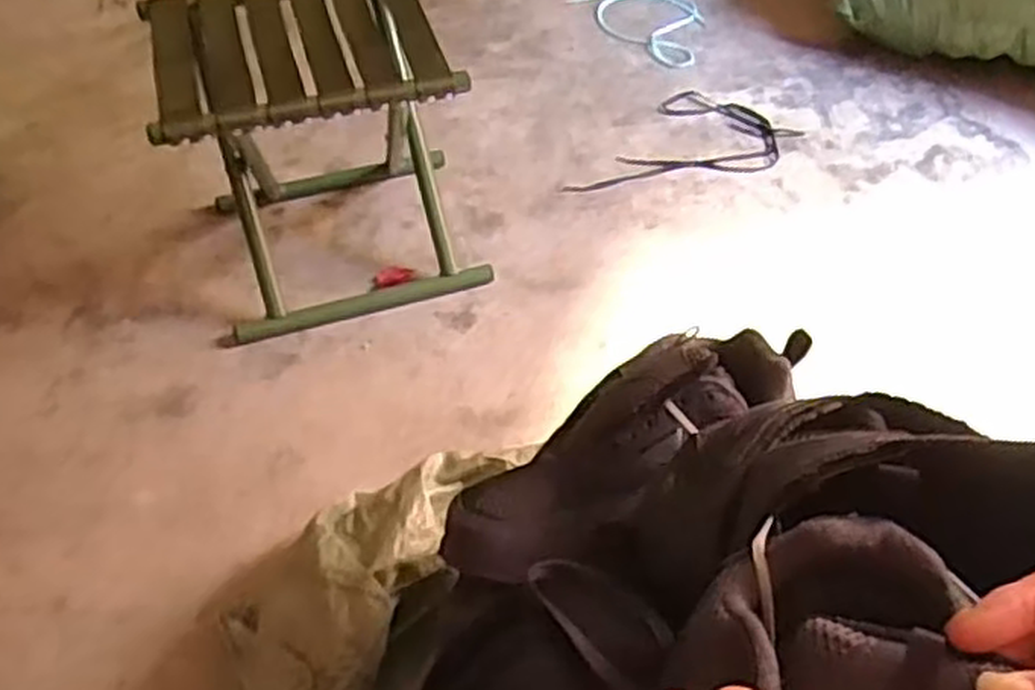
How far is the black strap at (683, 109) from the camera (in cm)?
132.9
